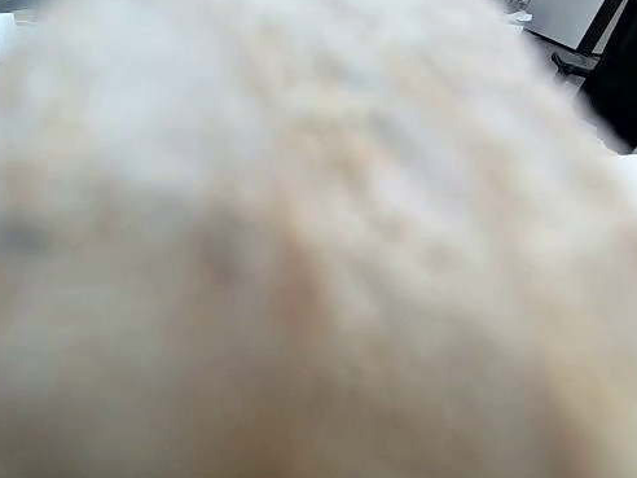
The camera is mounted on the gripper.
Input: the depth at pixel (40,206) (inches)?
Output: It's 2.3 inches away.
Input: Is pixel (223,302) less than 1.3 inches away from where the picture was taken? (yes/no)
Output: No.
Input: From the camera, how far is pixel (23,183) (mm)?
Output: The camera is 62 millimeters from pixel (23,183).
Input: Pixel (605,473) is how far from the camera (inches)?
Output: Looks like 2.0 inches.
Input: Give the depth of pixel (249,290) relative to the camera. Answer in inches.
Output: Looks like 2.1 inches.
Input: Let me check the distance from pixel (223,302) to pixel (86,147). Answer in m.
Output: It's about 0.039 meters.
